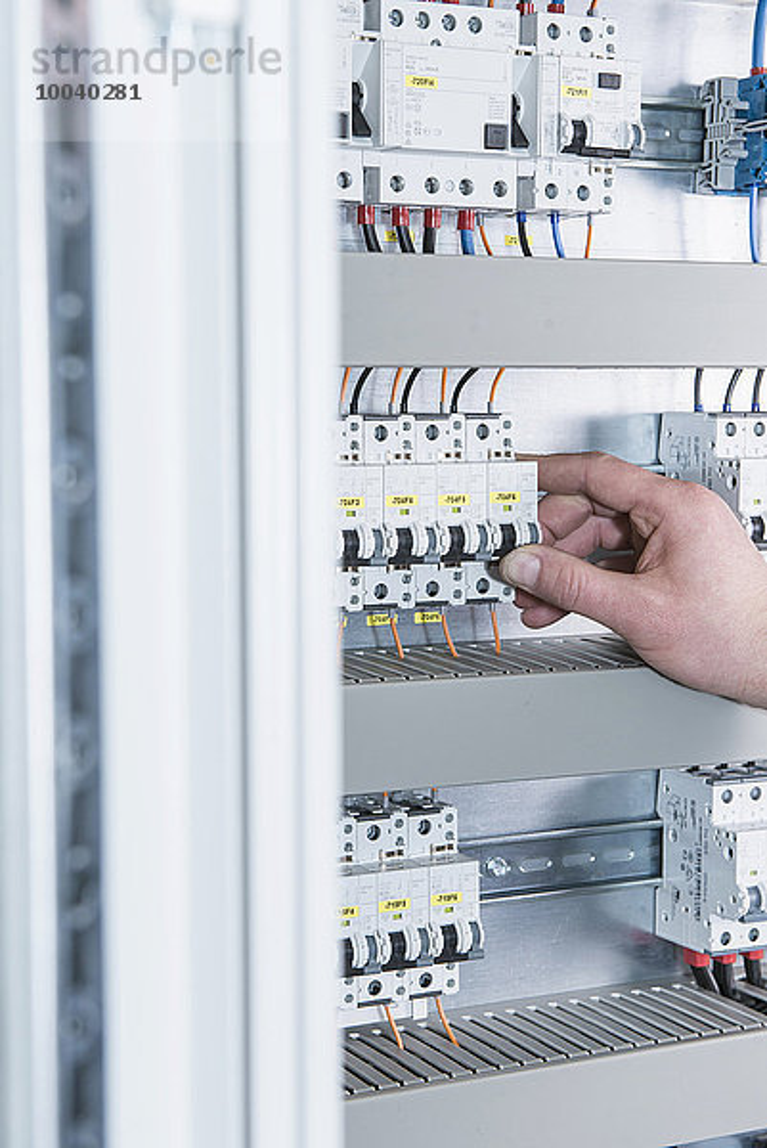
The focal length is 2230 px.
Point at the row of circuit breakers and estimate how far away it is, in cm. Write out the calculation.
Location: (429, 509)
Edge pixels: (337, 597), (511, 431)
Apparent size = √((511 - 337)² + (597 - 431)²) = 240 px
Actual size ≈ 10.5 cm
Depth = focal length × actual size / apparent size = 2230 × 10.5 / 240 = 97.6 cm
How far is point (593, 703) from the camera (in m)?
0.905
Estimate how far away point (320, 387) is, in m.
0.521
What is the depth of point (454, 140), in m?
0.983
